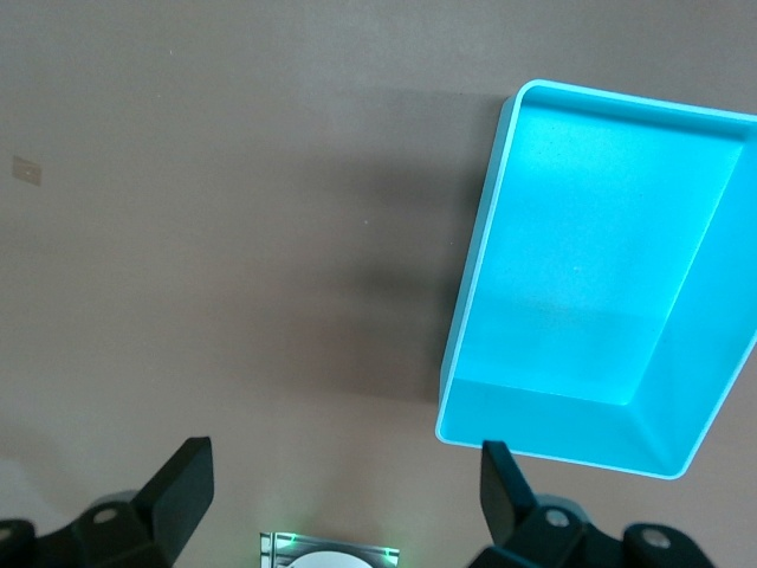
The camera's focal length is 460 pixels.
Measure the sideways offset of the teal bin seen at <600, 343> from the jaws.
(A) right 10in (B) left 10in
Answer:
(A) right 10in
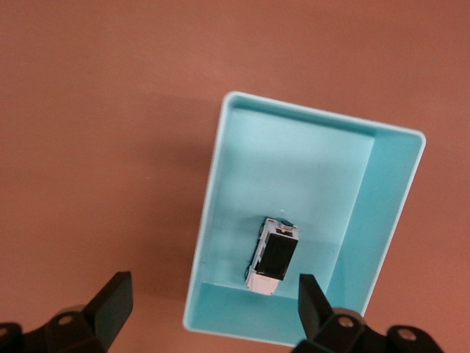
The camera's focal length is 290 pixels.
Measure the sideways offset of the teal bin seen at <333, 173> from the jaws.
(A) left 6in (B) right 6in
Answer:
(B) right 6in
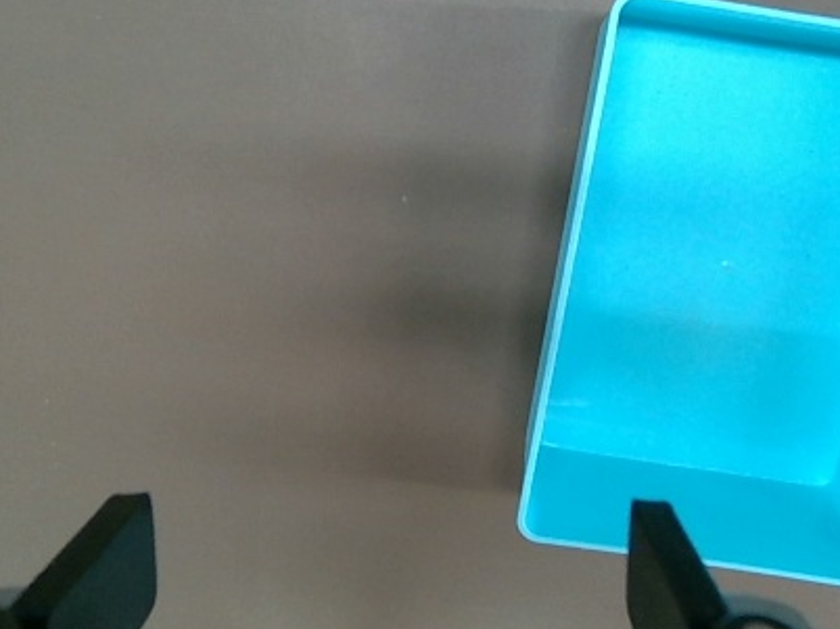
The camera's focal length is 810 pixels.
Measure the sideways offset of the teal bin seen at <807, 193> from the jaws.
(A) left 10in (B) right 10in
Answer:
(B) right 10in
